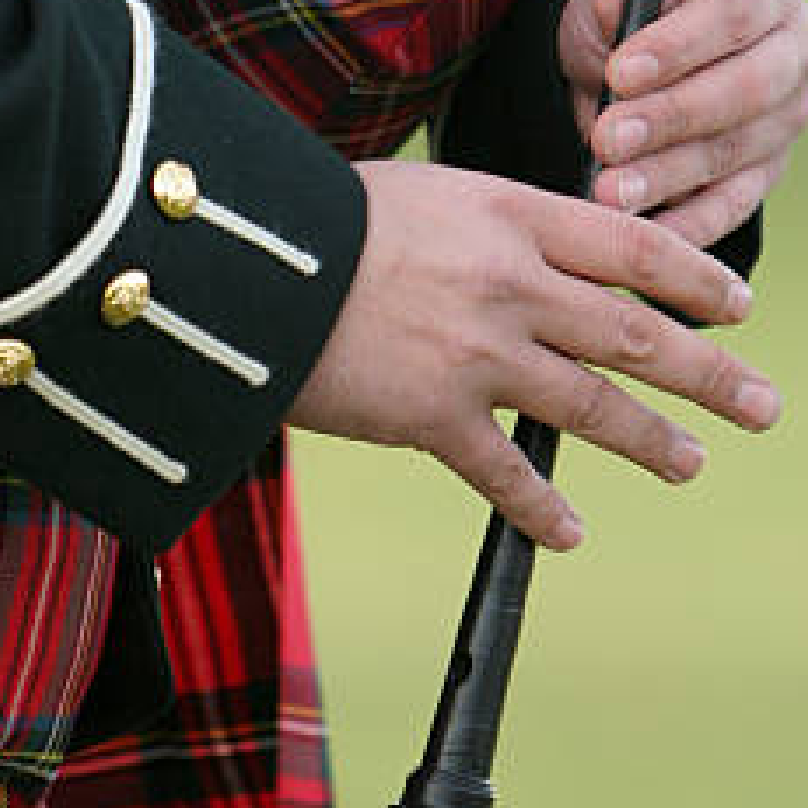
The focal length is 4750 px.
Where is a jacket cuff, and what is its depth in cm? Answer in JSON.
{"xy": [148, 309], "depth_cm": 153.3}
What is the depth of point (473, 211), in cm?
158.7
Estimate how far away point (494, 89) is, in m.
1.88
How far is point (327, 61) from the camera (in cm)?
182.0
